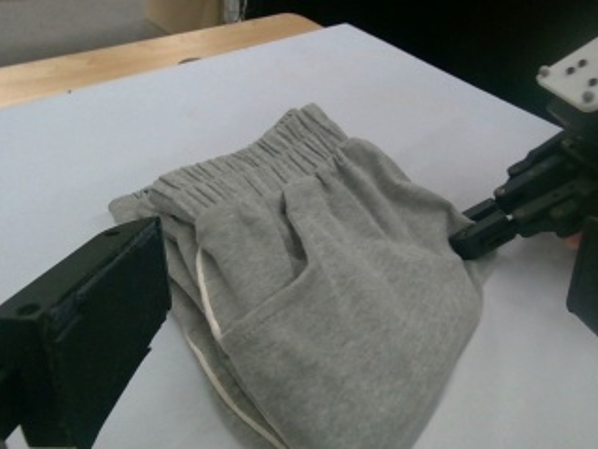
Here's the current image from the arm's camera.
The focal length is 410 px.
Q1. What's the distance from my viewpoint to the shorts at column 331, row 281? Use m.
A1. 0.213m

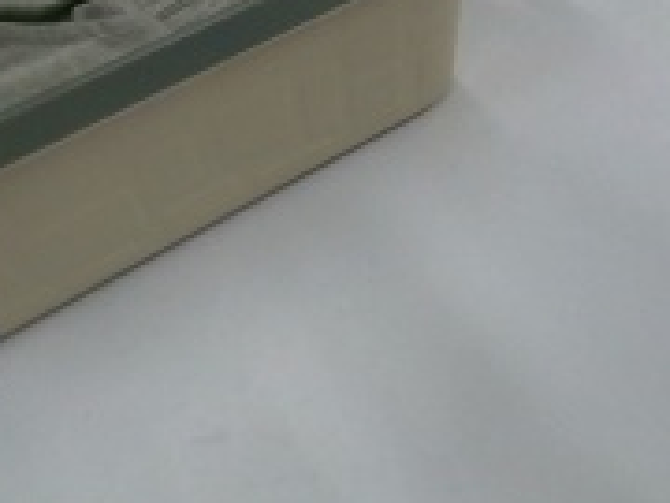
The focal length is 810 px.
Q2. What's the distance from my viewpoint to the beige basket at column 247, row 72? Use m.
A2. 0.263m

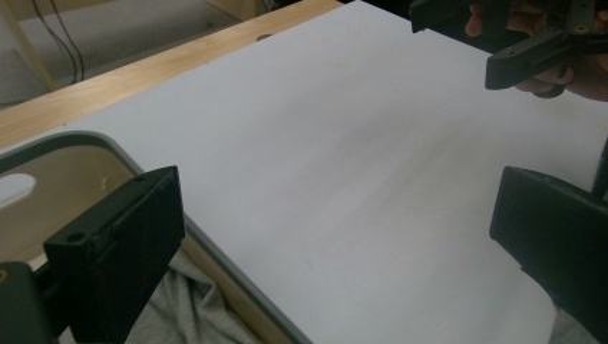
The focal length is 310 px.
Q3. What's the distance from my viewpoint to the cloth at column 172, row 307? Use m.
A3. 0.205m

